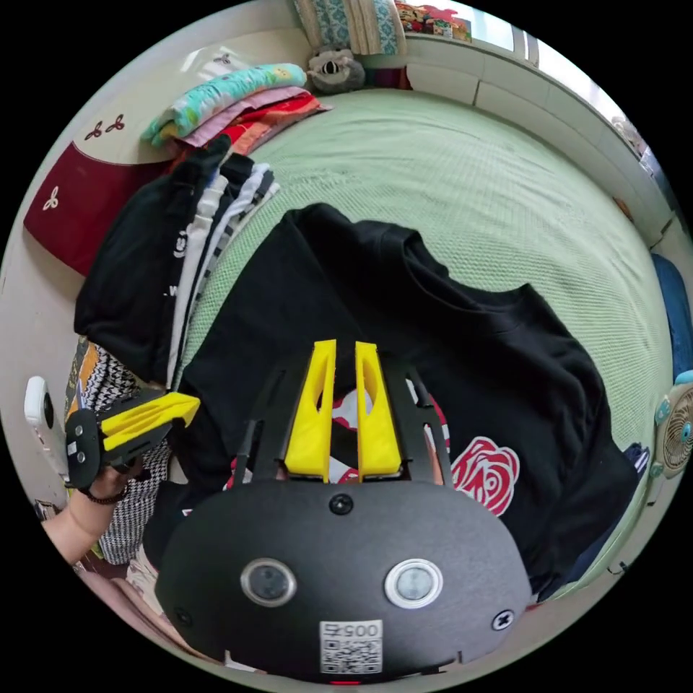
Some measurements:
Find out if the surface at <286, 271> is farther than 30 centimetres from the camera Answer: No
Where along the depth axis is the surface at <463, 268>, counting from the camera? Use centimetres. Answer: 19.9
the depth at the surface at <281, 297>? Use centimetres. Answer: 21.0
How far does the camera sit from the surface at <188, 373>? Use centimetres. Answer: 21.5
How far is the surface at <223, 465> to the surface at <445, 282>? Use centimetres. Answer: 31.9
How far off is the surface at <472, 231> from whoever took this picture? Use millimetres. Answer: 205
